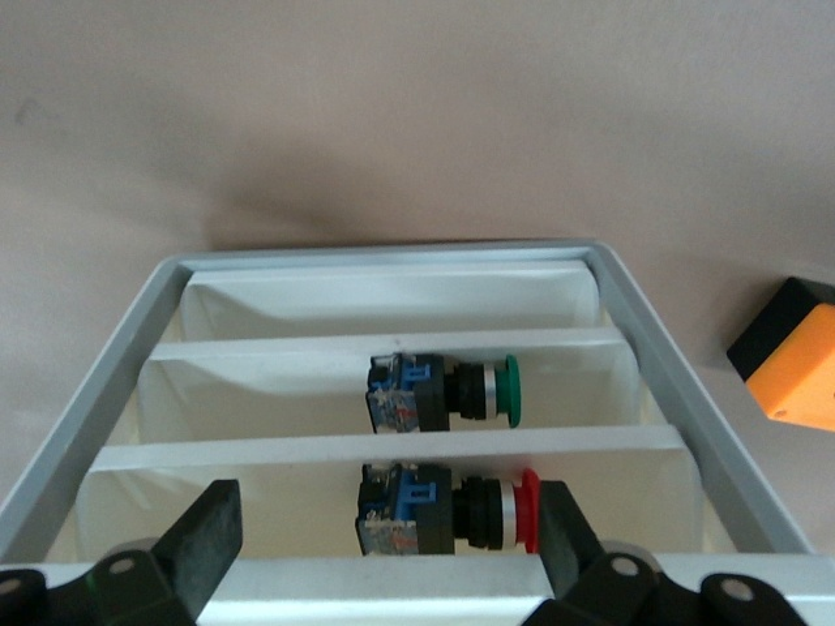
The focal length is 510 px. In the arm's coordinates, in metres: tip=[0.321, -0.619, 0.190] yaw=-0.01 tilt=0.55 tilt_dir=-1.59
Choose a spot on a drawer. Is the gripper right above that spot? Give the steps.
Drawer: pixel (390, 257)
Where the gripper would land: (389, 509)
Offset right in the image ≈ -0.009 m
Offset up in the image ≈ -0.012 m (measured in the arm's xy plane; from this camera angle, the point appears above the landing spot)
Image right, in the arm's axes = (cos(yaw), sin(yaw)) = (cos(-0.01), sin(-0.01)) = (1.000, -0.010)
Image up, in the arm's axes = (-sin(yaw), cos(yaw)) = (0.010, 1.000)
Move = offset right × image right + offset up × image up = -0.009 × (1.000, -0.010) + (-0.012) × (0.010, 1.000) = (-0.009, -0.012) m
New position = tip + move = (0.321, -0.619) + (-0.009, -0.012) = (0.312, -0.631) m
Length of the move = √((-0.009)² + (-0.012)²) = 0.015 m
Lined up (within 0.02 m)? 0.015 < 0.02, so yes
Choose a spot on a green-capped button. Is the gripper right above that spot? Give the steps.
Green-capped button: pixel (444, 393)
Where the gripper would land: (389, 509)
Offset right in the image ≈ 0.020 m
Offset up in the image ≈ -0.034 m (measured in the arm's xy plane; from this camera angle, the point appears above the landing spot)
Image right, in the arm's axes = (cos(yaw), sin(yaw)) = (cos(-0.01), sin(-0.01)) = (1.000, -0.010)
Image up, in the arm's axes = (-sin(yaw), cos(yaw)) = (0.010, 1.000)
Move = offset right × image right + offset up × image up = 0.020 × (1.000, -0.010) + (-0.034) × (0.010, 1.000) = (0.020, -0.034) m
New position = tip + move = (0.321, -0.619) + (0.020, -0.034) = (0.341, -0.653) m
Length of the move = √(0.020² + (-0.034)²) = 0.039 m
Lined up (within 0.02 m)? 0.039 ≥ 0.02, so no
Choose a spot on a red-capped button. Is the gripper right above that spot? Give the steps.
Red-capped button: pixel (449, 510)
Where the gripper would land: (389, 509)
Offset right in the image ≈ 0.020 m
Offset up in the image ≈ -0.040 m
Image right, in the arm's axes = (cos(yaw), sin(yaw)) = (cos(-0.01), sin(-0.01)) = (1.000, -0.010)
Image up, in the arm's axes = (-sin(yaw), cos(yaw)) = (0.010, 1.000)
Move = offset right × image right + offset up × image up = 0.020 × (1.000, -0.010) + (-0.040) × (0.010, 1.000) = (0.020, -0.040) m
New position = tip + move = (0.321, -0.619) + (0.020, -0.040) = (0.341, -0.659) m
Length of the move = √(0.020² + (-0.040)²) = 0.045 m
Lined up (within 0.02 m)? 0.045 ≥ 0.02, so no
